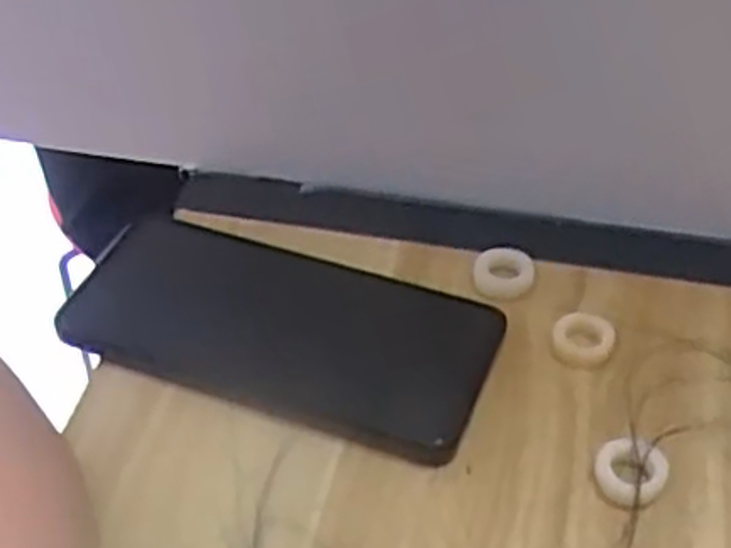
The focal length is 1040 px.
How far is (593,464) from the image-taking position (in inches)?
13.64

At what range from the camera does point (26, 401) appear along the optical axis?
0.35 metres

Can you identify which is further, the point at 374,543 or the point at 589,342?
the point at 589,342

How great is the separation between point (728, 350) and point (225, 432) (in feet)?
0.62

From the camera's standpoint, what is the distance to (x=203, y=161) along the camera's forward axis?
0.47 m

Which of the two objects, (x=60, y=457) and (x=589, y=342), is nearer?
(x=60, y=457)

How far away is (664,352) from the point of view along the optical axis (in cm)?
39.5

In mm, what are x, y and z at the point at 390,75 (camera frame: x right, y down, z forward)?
(8, -67, 358)

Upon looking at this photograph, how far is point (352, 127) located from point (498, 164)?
0.203 ft

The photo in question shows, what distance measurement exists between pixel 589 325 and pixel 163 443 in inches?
6.43

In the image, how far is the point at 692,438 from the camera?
1.170 ft

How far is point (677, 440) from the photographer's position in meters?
0.35

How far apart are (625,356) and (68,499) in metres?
0.21

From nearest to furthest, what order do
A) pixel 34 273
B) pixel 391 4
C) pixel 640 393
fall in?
pixel 391 4 → pixel 640 393 → pixel 34 273

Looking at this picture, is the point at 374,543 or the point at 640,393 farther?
the point at 640,393

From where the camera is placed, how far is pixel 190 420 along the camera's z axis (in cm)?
37.0

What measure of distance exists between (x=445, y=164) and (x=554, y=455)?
13.1 cm

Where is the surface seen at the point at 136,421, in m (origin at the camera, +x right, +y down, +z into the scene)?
(-0.083, 0.053, 0.369)

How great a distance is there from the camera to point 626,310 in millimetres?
409

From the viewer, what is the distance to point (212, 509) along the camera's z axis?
341mm

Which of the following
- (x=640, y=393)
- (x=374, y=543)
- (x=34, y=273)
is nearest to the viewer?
(x=374, y=543)

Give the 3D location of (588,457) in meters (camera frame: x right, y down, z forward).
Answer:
(0.074, 0.061, 0.349)

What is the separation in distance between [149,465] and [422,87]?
0.530 feet
